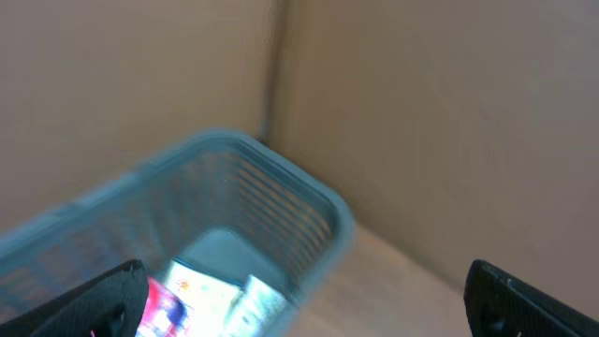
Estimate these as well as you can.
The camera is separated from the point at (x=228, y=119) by 75 cm.
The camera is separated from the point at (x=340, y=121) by 68 cm.
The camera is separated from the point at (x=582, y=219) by 48 cm.
